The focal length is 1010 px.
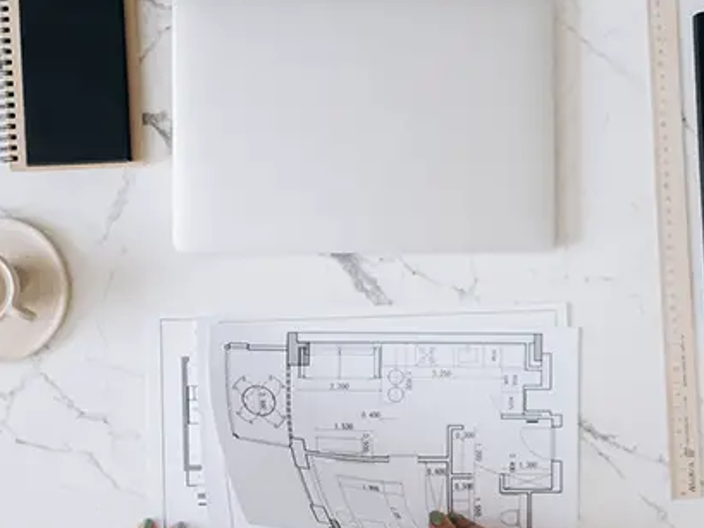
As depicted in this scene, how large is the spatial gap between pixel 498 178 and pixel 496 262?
9 cm

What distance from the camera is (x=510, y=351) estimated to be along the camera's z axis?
37.4 inches

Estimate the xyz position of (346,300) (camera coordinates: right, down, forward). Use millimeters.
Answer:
(-4, 34, 964)

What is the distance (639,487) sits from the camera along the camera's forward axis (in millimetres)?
947

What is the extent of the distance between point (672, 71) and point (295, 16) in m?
0.36

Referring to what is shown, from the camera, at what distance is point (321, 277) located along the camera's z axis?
0.97 m

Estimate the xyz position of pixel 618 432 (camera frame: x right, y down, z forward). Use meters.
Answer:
(0.26, 0.16, 0.95)

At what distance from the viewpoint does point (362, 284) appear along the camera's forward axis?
0.96m

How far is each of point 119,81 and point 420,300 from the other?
1.13 feet

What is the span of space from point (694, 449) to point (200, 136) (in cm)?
55

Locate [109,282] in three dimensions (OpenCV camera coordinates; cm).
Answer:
(-23, 2, 98)

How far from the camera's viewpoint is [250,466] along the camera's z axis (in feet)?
3.17

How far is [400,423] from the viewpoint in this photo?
0.96 metres

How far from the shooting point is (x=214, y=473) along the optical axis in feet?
3.19

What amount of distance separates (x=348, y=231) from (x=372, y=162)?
0.07m

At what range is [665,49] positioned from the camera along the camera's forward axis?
94 centimetres

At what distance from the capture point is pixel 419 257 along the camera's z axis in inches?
37.7

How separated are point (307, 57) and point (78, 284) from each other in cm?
31
